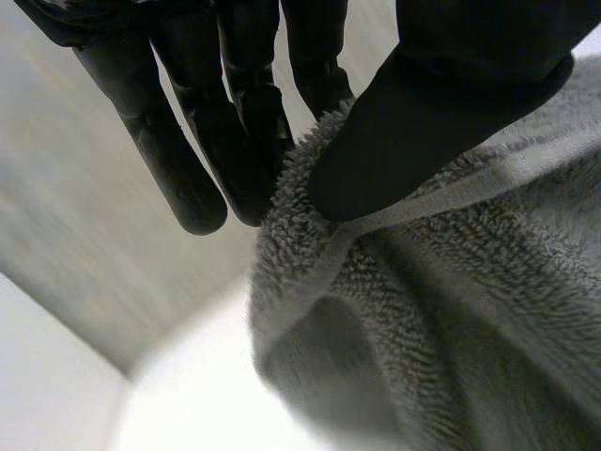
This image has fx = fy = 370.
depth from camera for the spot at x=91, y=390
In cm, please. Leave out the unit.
57.5

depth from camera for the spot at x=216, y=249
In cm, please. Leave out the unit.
66.7

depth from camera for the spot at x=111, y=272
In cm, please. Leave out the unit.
63.4

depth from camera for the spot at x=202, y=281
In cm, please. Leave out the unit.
67.6

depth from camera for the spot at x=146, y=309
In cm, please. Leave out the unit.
66.5

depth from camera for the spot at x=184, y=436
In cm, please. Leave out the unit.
44.5

